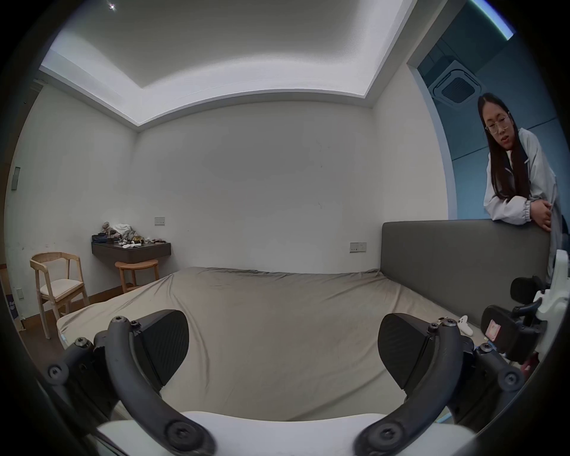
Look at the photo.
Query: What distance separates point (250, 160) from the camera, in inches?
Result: 62.1 in.
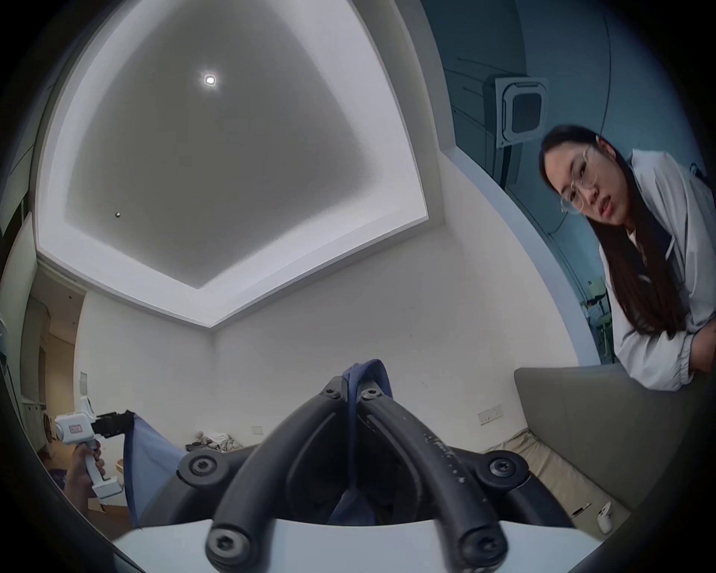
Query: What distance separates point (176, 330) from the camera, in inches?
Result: 80.2 in.
